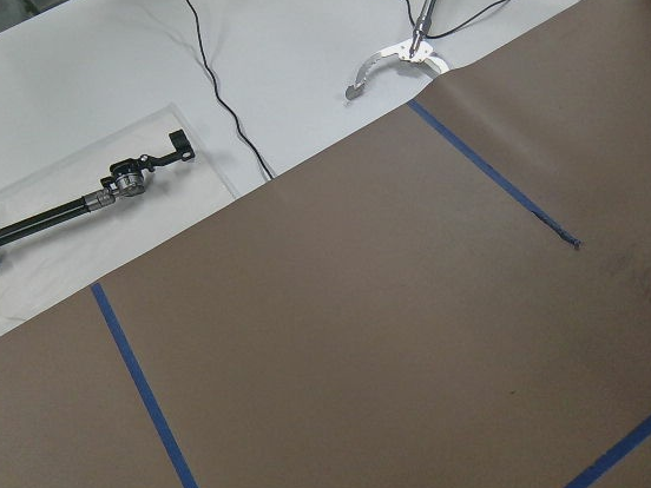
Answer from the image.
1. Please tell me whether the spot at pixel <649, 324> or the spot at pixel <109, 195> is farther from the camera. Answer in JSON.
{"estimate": "spot at pixel <109, 195>"}
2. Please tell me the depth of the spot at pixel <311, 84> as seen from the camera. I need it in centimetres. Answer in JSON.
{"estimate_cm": 82.6}
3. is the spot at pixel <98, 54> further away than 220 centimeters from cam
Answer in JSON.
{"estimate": false}
